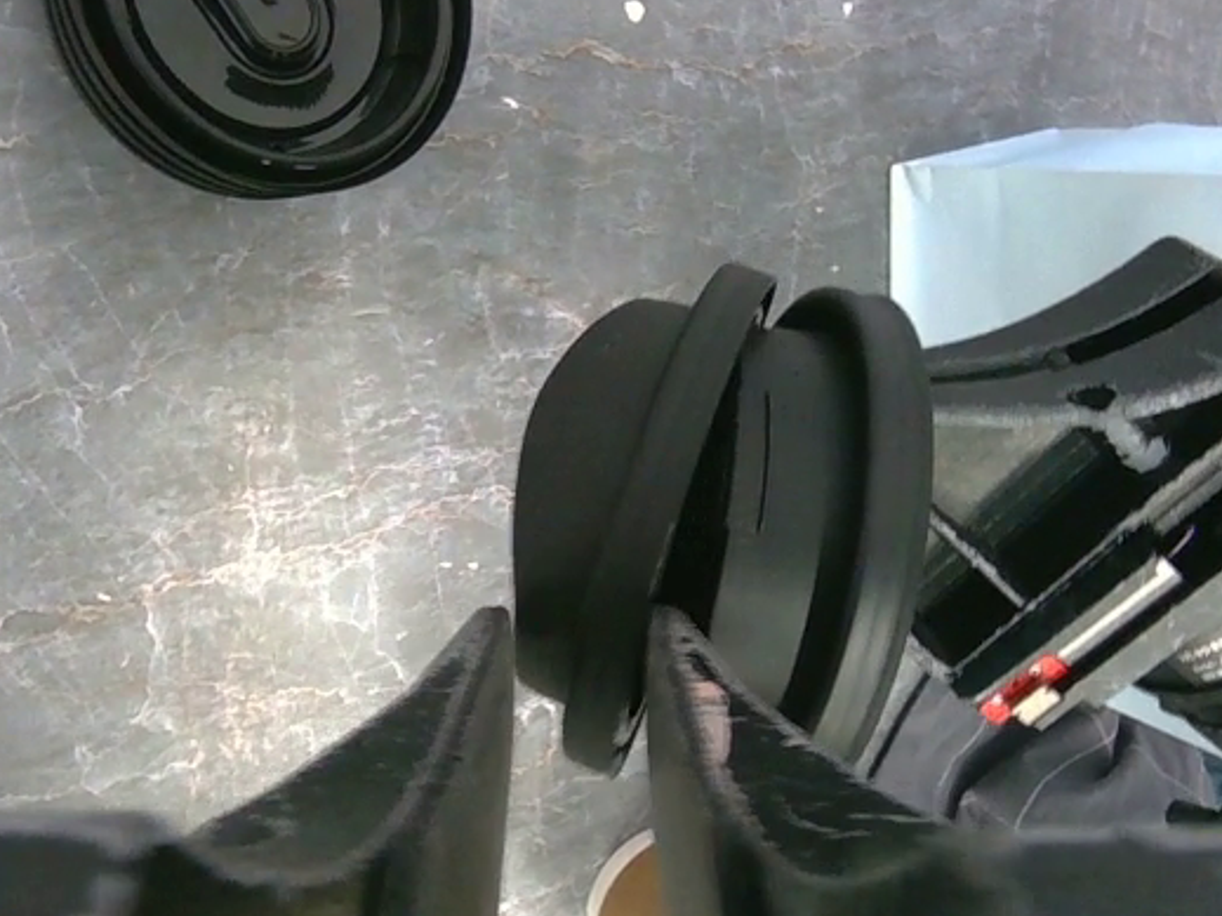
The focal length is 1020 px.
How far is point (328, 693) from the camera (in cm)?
34.3
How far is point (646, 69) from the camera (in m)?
0.342
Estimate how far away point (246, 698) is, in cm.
32.7
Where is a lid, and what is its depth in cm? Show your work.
Position in the image: (262, 41)
Endpoints: (67, 61), (465, 61)
Apparent size = 465 − 67 = 398 px
True size ≈ 8.9 cm
Depth = focal length × true size ÷ apparent size = 1020 × 8.9 ÷ 398 = 22.8 cm
